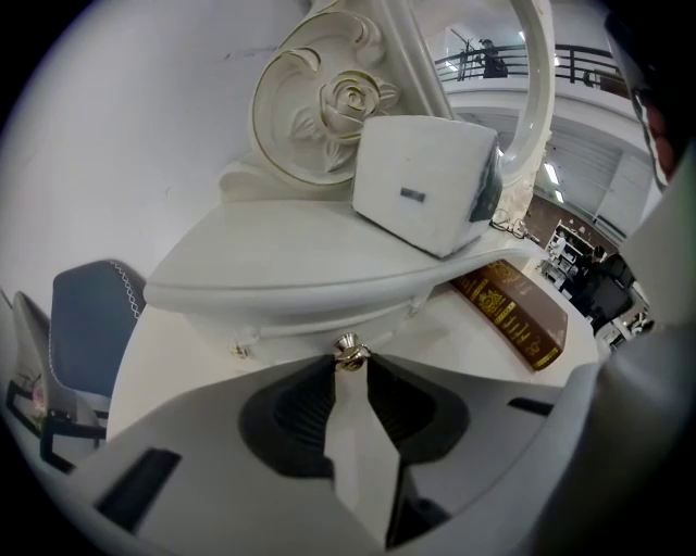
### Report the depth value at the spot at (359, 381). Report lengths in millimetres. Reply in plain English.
124 mm, roughly.

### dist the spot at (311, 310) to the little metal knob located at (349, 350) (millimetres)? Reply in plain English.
About 44 mm apart.

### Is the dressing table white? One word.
Yes

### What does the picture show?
A gripper is in front of a white dressing table with a carved rose, a white block-shaped object and a brown book-like object with gold markings.

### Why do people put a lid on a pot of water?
A lid keeps heat in, so the water boils faster.

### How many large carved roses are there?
There is one large carved rose.

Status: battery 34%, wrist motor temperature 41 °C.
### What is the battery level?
The battery level is 34%.

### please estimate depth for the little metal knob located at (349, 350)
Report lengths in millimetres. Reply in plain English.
Close to 97 mm.

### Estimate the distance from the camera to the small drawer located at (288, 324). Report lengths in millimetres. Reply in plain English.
Around 80 mm.

